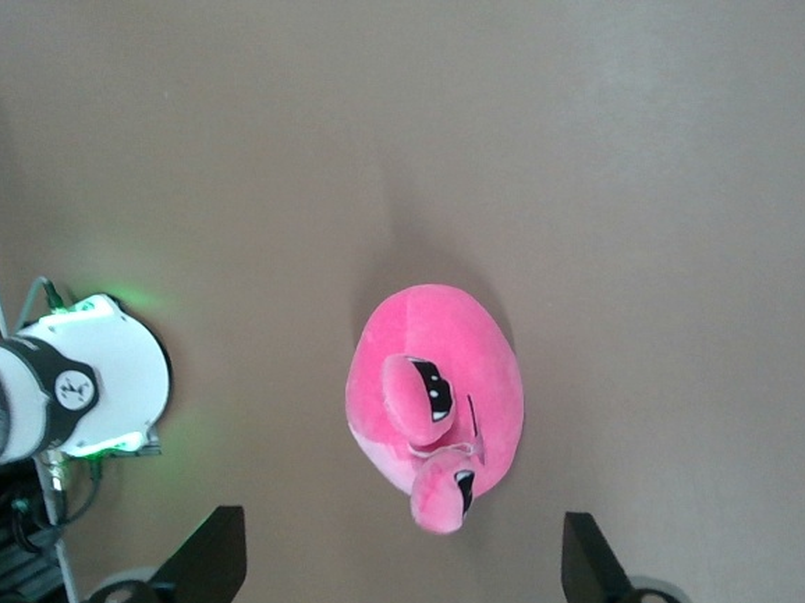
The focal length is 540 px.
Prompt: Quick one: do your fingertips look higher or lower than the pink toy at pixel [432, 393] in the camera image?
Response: Lower

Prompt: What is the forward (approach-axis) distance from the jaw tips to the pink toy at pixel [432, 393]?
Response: Approximately 17.7 centimetres

